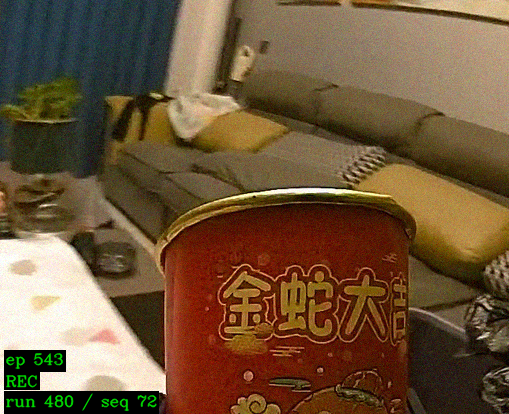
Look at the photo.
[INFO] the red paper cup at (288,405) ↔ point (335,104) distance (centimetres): 239
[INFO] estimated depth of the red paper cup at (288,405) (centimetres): 8
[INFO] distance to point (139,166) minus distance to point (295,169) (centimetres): 32
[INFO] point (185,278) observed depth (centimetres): 9
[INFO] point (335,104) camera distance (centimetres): 237
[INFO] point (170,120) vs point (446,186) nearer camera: point (446,186)
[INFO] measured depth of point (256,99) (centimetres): 285
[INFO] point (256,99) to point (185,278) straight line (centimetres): 284
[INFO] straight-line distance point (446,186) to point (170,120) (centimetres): 163
